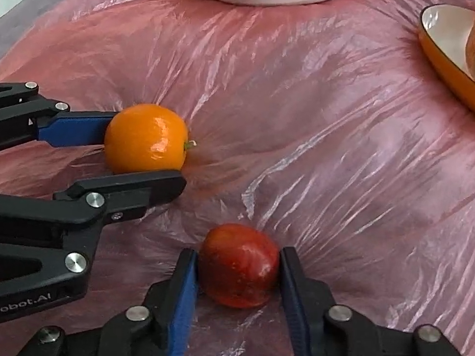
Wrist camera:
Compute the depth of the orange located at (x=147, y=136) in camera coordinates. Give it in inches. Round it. It's 5 in away.
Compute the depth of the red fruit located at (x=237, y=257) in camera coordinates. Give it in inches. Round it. It's 4 in away.
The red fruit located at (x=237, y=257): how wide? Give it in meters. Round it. Around 0.03 m across.
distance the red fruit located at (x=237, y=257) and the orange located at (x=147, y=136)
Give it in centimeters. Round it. I'd say 6 cm.
